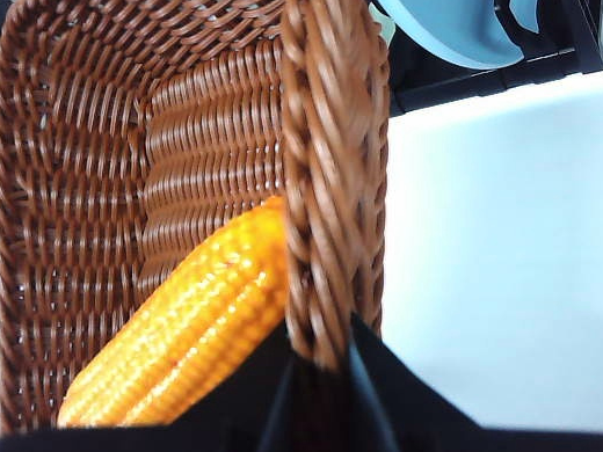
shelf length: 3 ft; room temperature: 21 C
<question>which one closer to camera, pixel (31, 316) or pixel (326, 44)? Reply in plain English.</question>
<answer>Pixel (326, 44) is the nearer one.</answer>
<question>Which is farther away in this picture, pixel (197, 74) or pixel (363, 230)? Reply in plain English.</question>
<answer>Pixel (197, 74) is the more distant one.</answer>
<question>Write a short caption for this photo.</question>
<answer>A bright yellow-orange ear of corn rests in a brown woven basket.</answer>
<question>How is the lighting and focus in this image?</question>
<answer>The pale area on the right is very bright, and the dark shapes along the bottom edge are blurry.</answer>
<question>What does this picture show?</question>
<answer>It shows a close view of a brown woven basket holding a yellow-orange ear of corn, with a pale surface to the right and light blue and black objects at the top.</answer>
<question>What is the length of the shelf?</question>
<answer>3 ft</answer>
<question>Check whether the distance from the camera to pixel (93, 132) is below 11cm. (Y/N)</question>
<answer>N</answer>
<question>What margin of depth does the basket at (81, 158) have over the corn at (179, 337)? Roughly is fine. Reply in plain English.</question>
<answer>I'd say 12cm.</answer>
